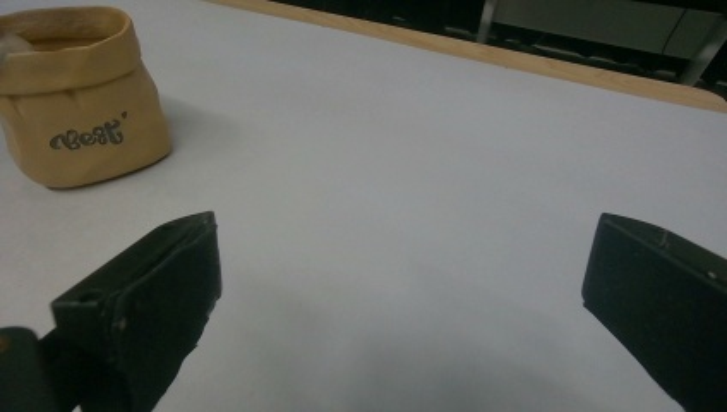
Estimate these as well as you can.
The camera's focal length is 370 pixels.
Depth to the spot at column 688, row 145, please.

0.268m.

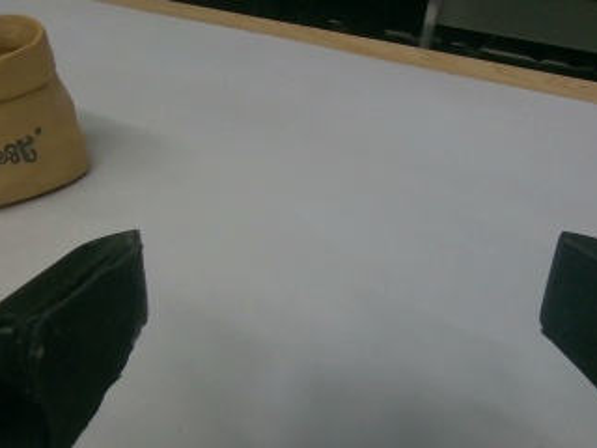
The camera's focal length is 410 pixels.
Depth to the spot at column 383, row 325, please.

0.174m.

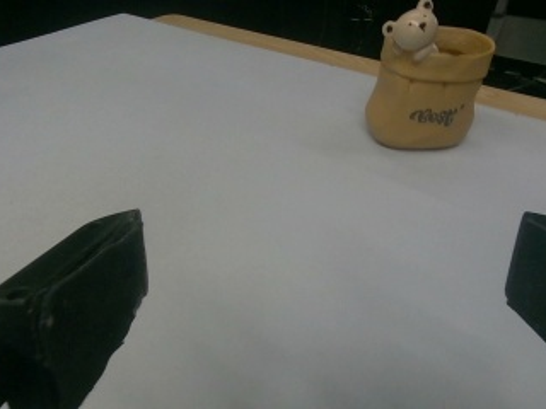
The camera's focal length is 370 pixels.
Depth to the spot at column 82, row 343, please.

0.065m.

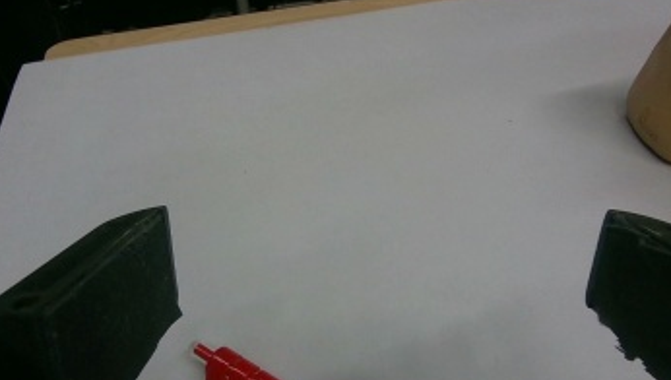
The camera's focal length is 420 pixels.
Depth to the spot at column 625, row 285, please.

0.075m.

